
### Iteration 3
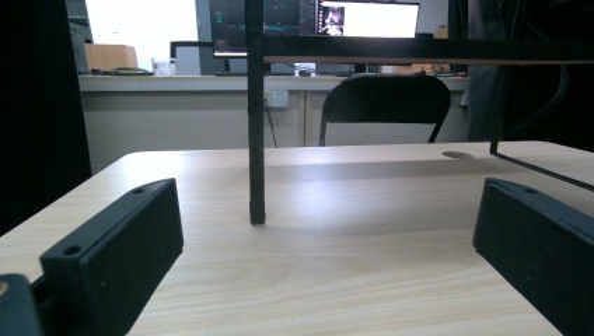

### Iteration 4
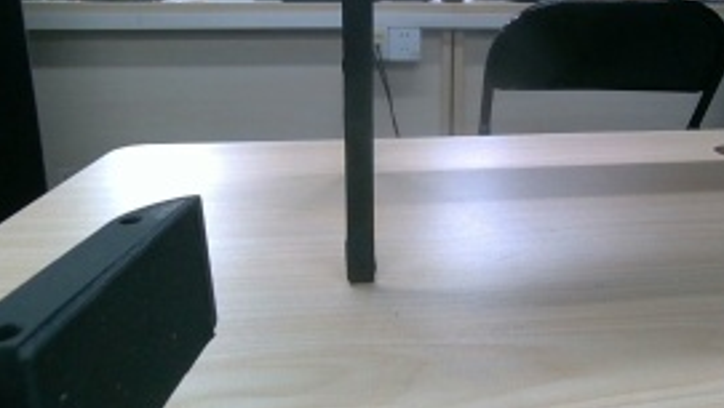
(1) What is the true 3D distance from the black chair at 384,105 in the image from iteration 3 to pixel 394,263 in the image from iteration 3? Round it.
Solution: 0.8 m
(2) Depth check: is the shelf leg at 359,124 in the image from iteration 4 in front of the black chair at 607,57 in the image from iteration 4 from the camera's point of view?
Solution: yes
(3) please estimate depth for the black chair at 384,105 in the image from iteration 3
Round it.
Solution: 0.9 m
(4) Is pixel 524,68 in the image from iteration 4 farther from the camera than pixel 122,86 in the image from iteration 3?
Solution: no
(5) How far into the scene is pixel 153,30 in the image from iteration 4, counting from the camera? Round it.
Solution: 1.5 m
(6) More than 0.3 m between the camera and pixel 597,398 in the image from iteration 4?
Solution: no
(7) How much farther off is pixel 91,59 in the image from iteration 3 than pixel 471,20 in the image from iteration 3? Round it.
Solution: 2.0 m
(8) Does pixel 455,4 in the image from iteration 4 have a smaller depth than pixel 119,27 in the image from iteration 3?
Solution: yes
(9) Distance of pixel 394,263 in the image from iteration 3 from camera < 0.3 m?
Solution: yes
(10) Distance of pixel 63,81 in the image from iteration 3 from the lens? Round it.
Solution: 1.0 m
